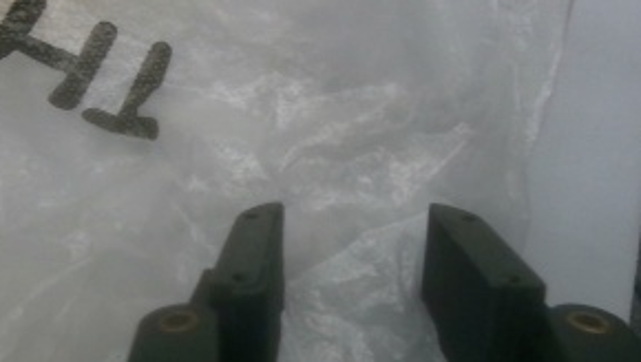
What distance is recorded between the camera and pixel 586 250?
0.398ft

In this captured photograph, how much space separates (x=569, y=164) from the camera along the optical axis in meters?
0.13

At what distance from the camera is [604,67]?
5.50 inches

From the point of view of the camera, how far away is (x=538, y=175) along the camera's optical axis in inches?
4.63

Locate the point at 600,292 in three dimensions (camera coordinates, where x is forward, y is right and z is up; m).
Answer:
(0.118, 0.069, -0.028)

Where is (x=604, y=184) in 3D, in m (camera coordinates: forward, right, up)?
(0.127, 0.075, -0.001)

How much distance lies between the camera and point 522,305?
7.2 centimetres

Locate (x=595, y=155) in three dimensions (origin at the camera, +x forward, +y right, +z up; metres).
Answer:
(0.130, 0.074, 0.007)

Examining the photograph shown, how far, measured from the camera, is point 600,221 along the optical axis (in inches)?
4.87

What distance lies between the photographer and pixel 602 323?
6.8 cm

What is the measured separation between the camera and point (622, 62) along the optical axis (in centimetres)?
14.0

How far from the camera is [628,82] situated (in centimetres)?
13.8
